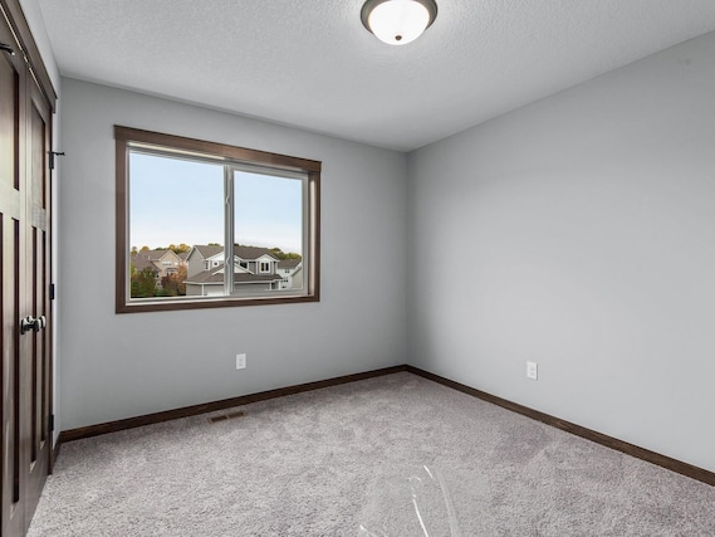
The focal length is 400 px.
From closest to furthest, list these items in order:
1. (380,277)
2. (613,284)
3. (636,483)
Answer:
(636,483) < (613,284) < (380,277)

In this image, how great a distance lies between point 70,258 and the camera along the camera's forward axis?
269cm

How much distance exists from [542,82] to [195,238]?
2836 mm

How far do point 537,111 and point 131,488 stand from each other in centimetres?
360

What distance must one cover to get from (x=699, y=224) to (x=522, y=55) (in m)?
1.38

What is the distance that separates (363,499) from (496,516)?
63cm

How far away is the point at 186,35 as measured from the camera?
2208 millimetres

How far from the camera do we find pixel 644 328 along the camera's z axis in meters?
2.45

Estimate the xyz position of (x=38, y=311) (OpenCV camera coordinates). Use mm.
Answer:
(-1559, 209, 1964)

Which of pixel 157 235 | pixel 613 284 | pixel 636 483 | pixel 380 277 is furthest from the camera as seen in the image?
pixel 380 277

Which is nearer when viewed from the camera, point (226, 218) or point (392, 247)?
point (226, 218)

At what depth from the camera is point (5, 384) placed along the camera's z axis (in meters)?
1.42

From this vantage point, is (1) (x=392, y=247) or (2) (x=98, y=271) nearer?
(2) (x=98, y=271)

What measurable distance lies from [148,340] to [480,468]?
243cm

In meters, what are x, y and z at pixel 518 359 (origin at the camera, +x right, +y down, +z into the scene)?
(1.29, 0.73, 3.22)

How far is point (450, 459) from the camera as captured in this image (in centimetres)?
243

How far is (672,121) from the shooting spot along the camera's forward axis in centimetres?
231

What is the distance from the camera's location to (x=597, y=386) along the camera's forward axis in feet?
8.83

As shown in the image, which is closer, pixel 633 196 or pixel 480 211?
pixel 633 196

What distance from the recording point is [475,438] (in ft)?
8.93

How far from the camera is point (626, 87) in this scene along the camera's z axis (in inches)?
99.1

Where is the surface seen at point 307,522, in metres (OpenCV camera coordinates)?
(-0.23, 1.16, 1.84)

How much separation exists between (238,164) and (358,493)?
2692 mm
